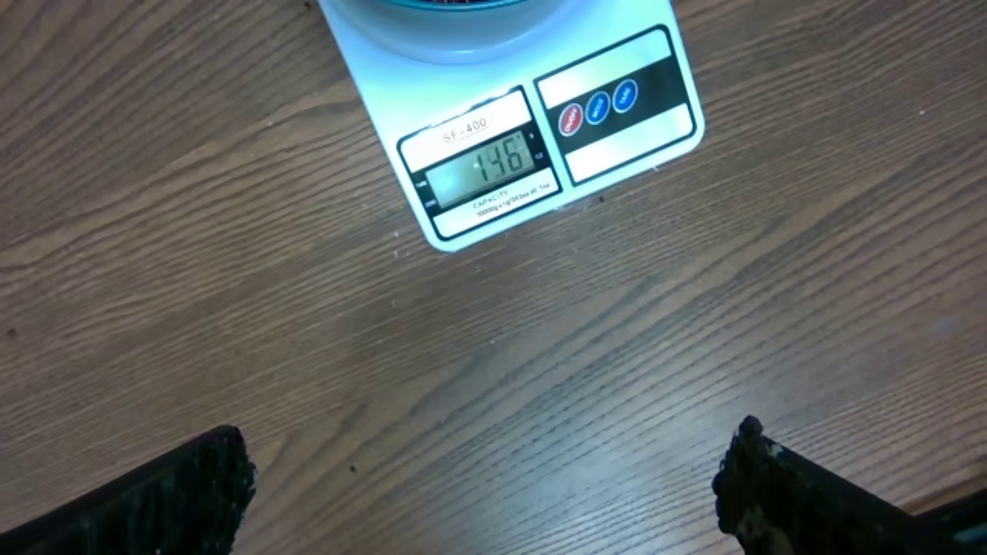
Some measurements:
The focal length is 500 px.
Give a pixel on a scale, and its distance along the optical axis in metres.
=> (617, 147), 0.253m
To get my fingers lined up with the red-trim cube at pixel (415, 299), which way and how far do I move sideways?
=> not in frame
